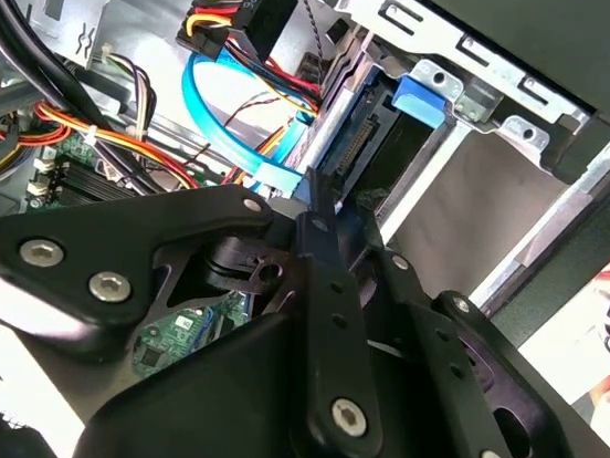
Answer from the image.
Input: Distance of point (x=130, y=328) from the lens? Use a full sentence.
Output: Point (x=130, y=328) lies at roughly 6.8 cm from the camera.
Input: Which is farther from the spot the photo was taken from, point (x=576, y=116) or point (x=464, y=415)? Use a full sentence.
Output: Comparing point (x=464, y=415) and point (x=576, y=116), the more distant object is point (x=576, y=116).
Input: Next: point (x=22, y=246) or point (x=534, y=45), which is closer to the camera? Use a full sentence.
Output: Of point (x=22, y=246) and point (x=534, y=45), the shallower in depth is point (x=22, y=246).
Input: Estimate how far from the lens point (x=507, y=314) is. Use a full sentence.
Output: Seen from the camera, point (x=507, y=314) lies at a depth of 16.0 cm.
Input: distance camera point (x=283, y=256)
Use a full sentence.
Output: The camera sees point (x=283, y=256) at a depth of 11.4 cm.
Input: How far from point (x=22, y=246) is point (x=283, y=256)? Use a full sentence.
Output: Taking depth into account, point (x=283, y=256) and point (x=22, y=246) are 6.0 cm apart.
